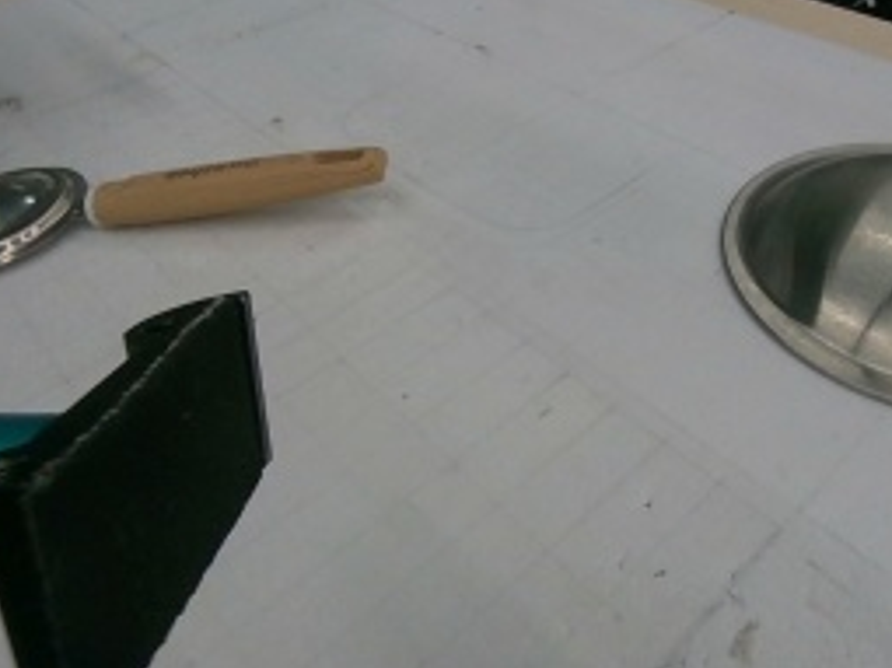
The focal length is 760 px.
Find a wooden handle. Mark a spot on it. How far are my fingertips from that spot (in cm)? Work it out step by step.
Where the fingertips would meet: at (587, 333), depth ≈ 11.2 cm
Wooden handle: at (246, 183), depth ≈ 29.9 cm
Ahead = object depth − fingertip depth = 29.9 − 11.2 = 18.7 cm
Right of the fingertips ≈ -12.0 cm
Down from the fingertips ≈ -4.8 cm
Straight-line distance = √(ahead² + right² + down²) = √(18.7² + (-12.0)² + (-4.8)²) = 22.7 cm
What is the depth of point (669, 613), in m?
0.19
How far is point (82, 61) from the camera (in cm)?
43.4
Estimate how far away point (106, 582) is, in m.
0.06
